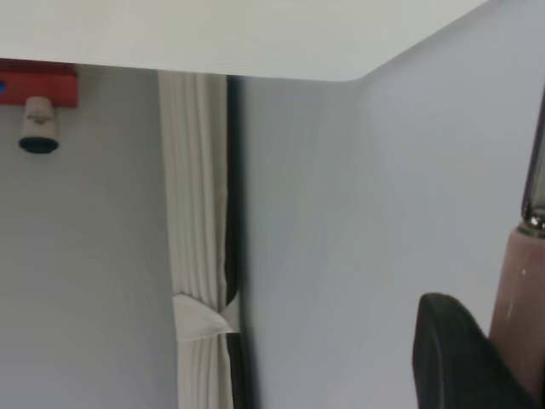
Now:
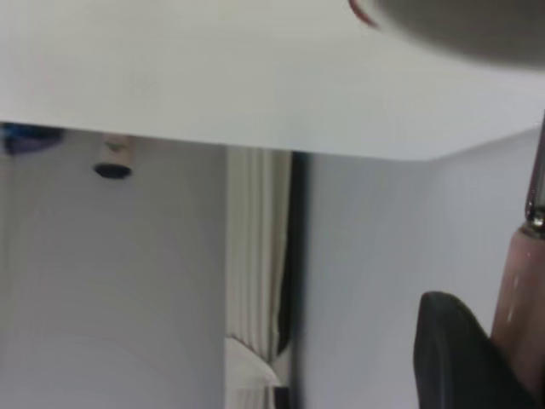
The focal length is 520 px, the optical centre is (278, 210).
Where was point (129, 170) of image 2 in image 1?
[56, 143]
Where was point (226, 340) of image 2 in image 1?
[175, 298]
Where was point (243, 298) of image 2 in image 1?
[188, 253]
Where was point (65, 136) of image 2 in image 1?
out of view
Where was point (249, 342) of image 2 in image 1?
[198, 295]
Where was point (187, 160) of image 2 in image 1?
[116, 127]
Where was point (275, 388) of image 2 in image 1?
[227, 335]
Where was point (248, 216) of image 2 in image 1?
[186, 170]
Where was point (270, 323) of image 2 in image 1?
[217, 273]
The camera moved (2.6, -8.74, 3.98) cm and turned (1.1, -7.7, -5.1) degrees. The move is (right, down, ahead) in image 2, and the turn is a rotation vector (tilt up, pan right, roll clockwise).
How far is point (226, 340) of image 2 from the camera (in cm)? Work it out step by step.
In image 1: (175, 298)
Lens distortion: small
Without the rotation = (175, 298) rotated by (-1.1, 7.7, 5.1) degrees = (238, 300)
Shift in y = 300 - 340 = -40 px
Pixels from centre = 300 - 210 = 90 px
Depth = (focal length * move down - pixels from centre * move ahead) / shift = (520 * (-8.74) - 90 * 3.98) / (-40) = (-4544.8 - 358.2) / (-40) = -4903 / (-40) = 122.6 cm
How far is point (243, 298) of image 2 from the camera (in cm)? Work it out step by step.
In image 1: (188, 253)
Lens distortion: small
Without the rotation = (188, 253) rotated by (-1.1, 7.7, 5.1) degrees = (255, 257)
Shift in y = 257 - 298 = -41 px
Pixels from centre = 257 - 210 = 47 px
Depth = (focal length * move down - pixels from centre * move ahead) / shift = (520 * (-8.74) - 47 * 3.98) / (-41) = (-4544.8 - 187.06) / (-41) = -4731.86 / (-41) = 115.4 cm
